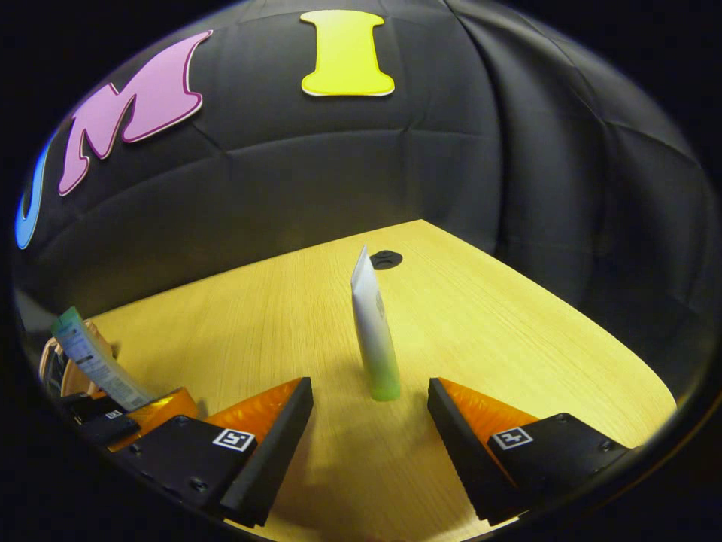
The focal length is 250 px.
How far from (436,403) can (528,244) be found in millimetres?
545

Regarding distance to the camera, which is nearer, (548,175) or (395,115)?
(395,115)

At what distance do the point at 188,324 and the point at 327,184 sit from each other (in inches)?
13.28

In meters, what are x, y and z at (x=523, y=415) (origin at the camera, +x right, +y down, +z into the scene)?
(0.077, 0.077, 0.074)

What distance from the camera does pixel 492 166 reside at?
1.478 feet

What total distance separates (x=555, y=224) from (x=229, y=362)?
0.66 meters

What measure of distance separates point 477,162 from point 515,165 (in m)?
0.11

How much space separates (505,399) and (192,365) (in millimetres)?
309

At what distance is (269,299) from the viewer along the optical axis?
0.31 meters

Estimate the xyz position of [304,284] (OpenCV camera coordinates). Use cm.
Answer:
(-7.9, 2.2, 33.1)

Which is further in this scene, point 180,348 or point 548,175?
point 548,175

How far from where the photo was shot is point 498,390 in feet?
0.45

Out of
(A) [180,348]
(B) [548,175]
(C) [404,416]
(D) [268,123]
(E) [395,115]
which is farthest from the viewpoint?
(B) [548,175]

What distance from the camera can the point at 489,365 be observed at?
0.16m

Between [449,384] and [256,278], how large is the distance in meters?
0.34

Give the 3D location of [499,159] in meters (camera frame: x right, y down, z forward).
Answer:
(0.325, -0.303, 0.446)

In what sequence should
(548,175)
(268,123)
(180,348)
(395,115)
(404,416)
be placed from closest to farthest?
(404,416)
(180,348)
(268,123)
(395,115)
(548,175)

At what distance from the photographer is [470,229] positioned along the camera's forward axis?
0.53 metres

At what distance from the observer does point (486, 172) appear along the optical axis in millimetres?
454

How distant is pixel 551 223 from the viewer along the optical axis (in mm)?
416

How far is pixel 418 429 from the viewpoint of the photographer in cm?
12.5

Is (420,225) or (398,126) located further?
(420,225)

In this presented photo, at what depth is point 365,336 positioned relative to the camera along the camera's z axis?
11.2 centimetres
